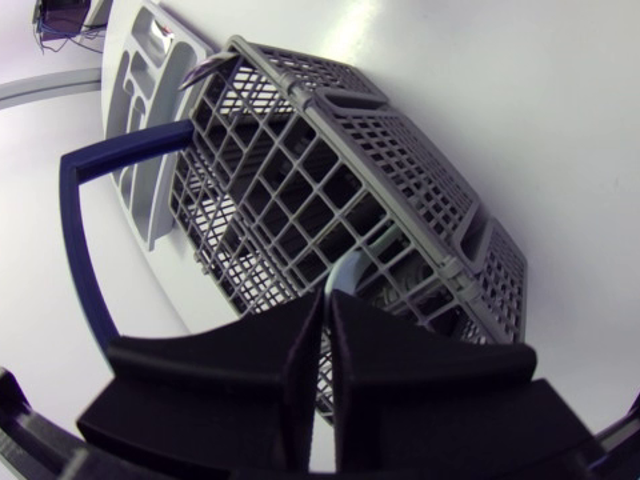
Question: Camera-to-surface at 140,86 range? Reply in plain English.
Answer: The depth is 36.3 centimeters.

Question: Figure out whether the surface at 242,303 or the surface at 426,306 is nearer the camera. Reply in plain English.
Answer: Pretty sure it's the surface at 426,306.

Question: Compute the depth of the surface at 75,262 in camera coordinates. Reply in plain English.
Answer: About 9.2 centimeters from the camera.

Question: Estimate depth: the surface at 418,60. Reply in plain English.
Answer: Roughly 18.4 centimeters.

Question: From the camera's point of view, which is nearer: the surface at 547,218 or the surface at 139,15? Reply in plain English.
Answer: It's the surface at 547,218.

